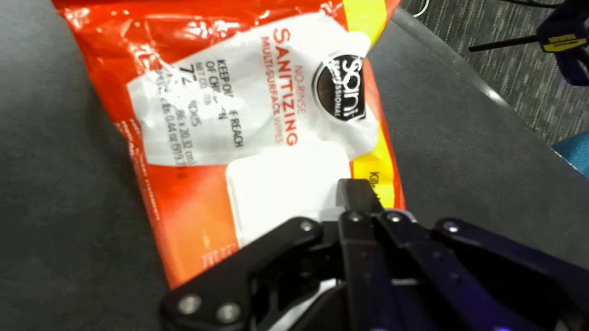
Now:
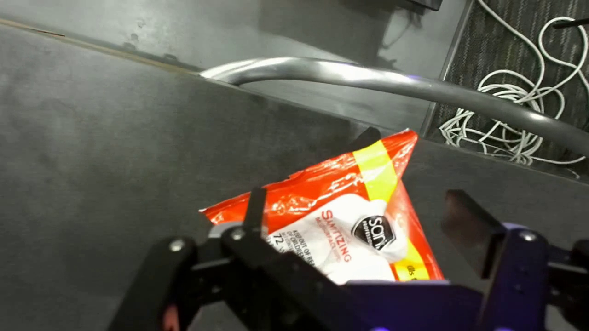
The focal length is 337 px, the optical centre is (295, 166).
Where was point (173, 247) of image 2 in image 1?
on the gripper
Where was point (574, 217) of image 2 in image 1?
[524, 173]
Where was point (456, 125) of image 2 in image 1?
hidden
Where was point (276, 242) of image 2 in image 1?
[183, 81]
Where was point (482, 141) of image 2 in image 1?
hidden
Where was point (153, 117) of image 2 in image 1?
out of view
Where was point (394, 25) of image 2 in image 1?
hidden
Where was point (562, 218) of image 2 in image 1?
[515, 171]
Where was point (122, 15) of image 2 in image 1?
out of view
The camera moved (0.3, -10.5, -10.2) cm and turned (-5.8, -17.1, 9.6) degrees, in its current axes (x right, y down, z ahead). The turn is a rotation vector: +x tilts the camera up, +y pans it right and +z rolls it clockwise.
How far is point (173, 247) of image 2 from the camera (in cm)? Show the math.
Match in image 1: it moves with the camera, so can't triangulate
Estimated depth ≈ 10.4 cm
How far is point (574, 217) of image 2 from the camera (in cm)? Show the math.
Match in image 1: (524, 173)
Lens distortion: small
Without the rotation = (524, 173) rotated by (5.8, 17.1, -9.6) degrees = (713, 74)
Disparity in y = 74 − 217 = -143 px
Pixels from centre = 74 − 166 = -92 px
Depth = (focal length × move down − pixels from centre × move ahead) ÷ disparity = (337 × (-10.5) − (-92) × (-10.2)) ÷ (-143) = (-3538.5 − 938.4) ÷ (-143) = -4476.9 ÷ (-143) = 31.3 cm
